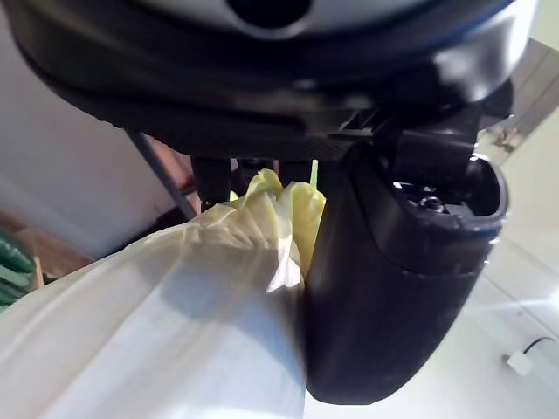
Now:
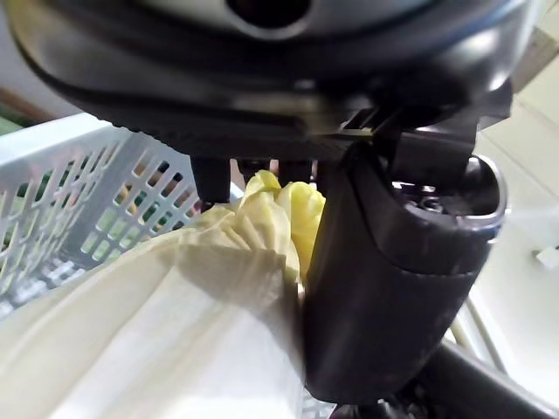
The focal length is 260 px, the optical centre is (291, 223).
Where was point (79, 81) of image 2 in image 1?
on the gripper
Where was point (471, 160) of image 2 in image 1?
on the gripper
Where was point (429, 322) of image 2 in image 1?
on the gripper
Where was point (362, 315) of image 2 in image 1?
on the gripper
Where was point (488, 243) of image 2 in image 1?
on the gripper
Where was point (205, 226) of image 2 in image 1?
moved
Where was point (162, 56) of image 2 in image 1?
on the gripper
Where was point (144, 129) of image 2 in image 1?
on the gripper
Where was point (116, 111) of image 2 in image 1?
on the gripper
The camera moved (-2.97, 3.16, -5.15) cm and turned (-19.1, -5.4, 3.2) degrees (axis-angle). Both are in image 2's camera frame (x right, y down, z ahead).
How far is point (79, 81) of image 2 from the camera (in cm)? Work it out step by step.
Same point in image 1: it moves with the camera, so can't triangulate
Depth: about 4.4 cm
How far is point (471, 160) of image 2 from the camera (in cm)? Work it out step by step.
Same point in image 1: it moves with the camera, so can't triangulate
Depth: about 5.4 cm
